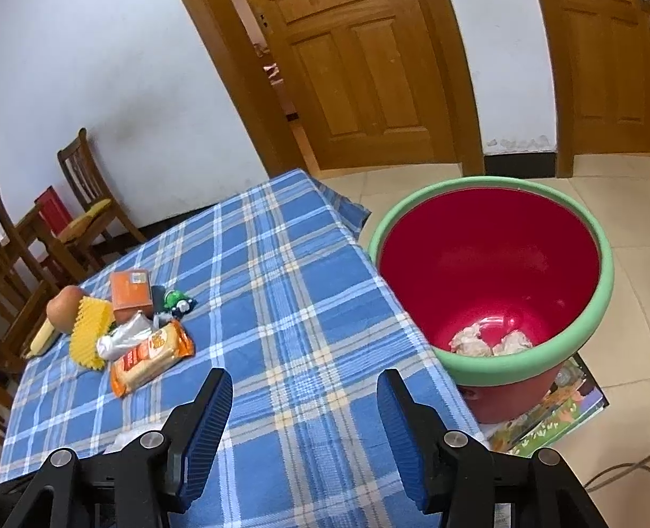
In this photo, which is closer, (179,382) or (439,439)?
(439,439)

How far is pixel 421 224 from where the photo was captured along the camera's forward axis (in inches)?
14.66

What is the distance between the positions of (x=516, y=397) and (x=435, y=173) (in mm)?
1335

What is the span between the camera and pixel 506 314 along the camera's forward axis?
1.497ft

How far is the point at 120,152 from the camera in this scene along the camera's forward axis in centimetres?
153.5

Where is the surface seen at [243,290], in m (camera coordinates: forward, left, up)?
(0.315, 0.080, -0.026)

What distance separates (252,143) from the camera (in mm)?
1423

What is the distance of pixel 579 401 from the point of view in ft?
1.111

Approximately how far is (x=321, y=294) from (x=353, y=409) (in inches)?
4.35

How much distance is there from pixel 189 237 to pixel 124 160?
5.130 feet

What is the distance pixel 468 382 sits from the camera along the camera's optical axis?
221 millimetres

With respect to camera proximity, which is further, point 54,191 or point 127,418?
point 54,191

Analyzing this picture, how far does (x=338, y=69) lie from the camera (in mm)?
1382

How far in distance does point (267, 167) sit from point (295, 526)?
150.5 centimetres

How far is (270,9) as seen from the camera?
4.052ft

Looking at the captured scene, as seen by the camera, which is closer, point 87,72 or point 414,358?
point 414,358

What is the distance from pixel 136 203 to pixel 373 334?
6.616 ft

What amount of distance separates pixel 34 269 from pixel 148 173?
93.0 centimetres

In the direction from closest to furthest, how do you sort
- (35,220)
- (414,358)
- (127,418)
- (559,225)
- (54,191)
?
(414,358) < (127,418) < (559,225) < (35,220) < (54,191)

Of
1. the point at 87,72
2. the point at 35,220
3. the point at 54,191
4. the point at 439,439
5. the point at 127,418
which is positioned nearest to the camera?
the point at 439,439

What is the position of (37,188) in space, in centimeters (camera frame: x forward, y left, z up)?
(177.3, 221.2, 65.9)

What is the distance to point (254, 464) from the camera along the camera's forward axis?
0.175 m

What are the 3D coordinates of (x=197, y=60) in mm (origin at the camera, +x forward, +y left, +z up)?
(1151, 532, 900)
